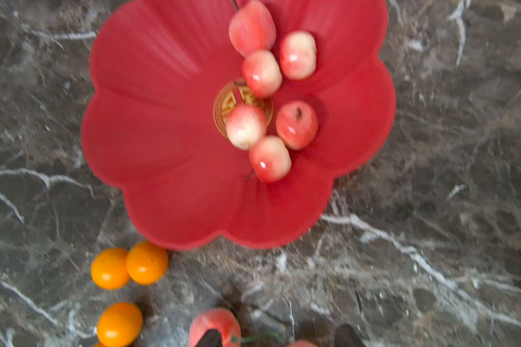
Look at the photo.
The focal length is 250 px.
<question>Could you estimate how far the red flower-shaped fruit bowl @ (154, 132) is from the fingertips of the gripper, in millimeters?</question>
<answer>215</answer>
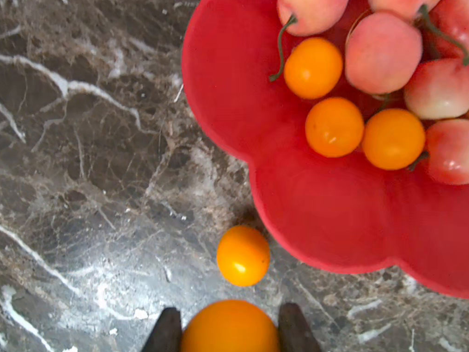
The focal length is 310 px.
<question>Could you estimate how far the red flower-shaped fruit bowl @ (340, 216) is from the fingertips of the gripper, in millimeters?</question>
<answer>101</answer>
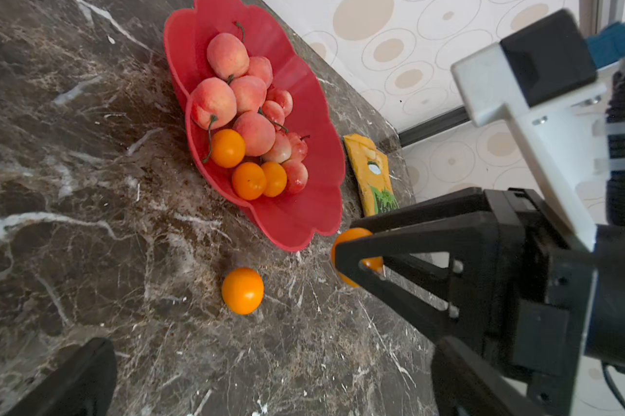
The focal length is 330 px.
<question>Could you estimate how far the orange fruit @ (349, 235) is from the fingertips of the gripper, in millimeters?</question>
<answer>114</answer>
